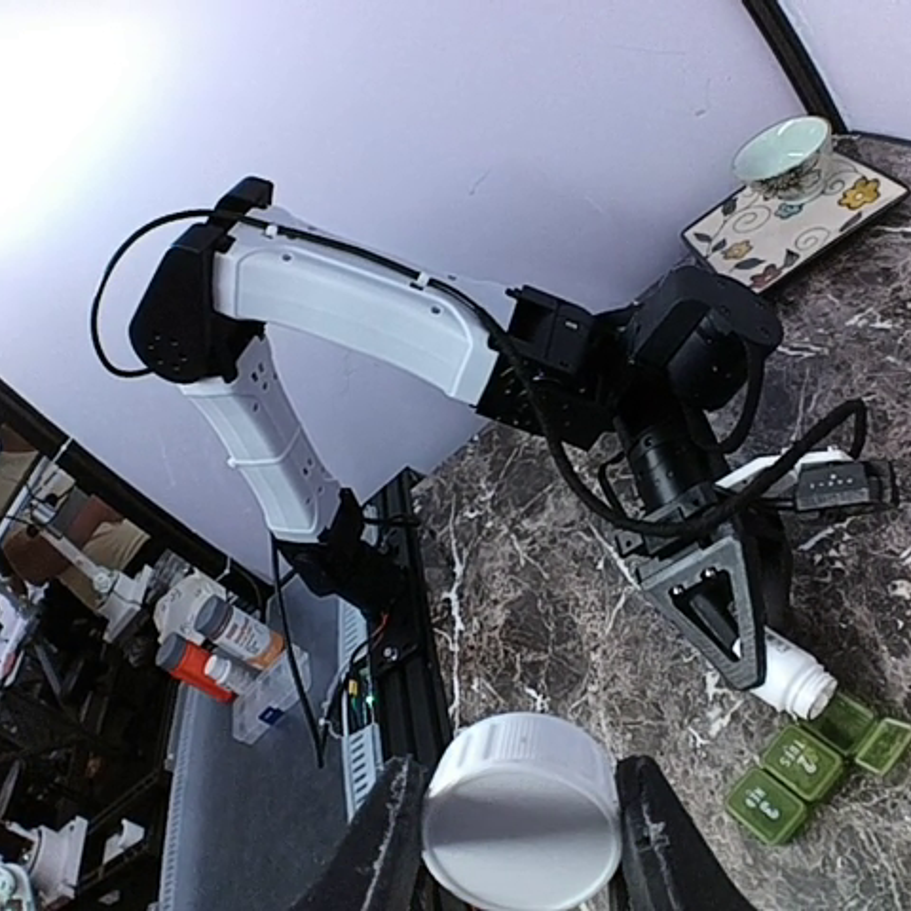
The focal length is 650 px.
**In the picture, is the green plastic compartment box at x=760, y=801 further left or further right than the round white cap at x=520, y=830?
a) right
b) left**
a

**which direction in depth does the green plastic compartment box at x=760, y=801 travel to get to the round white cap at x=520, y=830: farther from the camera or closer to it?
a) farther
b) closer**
b

